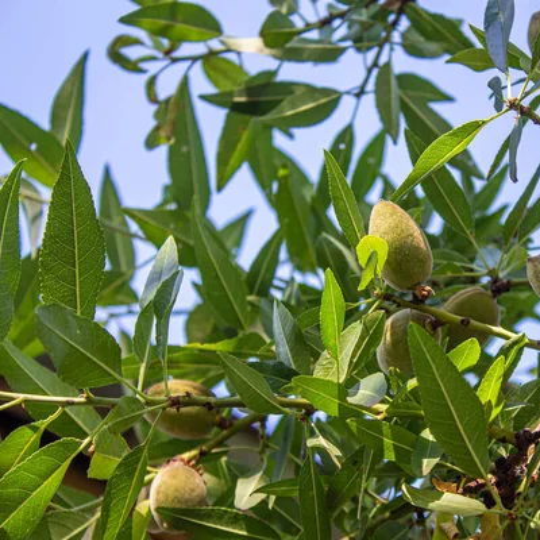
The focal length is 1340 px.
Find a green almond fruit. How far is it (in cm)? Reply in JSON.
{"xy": [401, 247], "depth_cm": 53.1}
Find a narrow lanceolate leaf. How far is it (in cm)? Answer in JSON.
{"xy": [72, 243], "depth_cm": 52.0}
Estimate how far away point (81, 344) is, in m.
0.50
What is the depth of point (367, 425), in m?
0.50
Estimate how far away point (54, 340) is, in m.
0.49
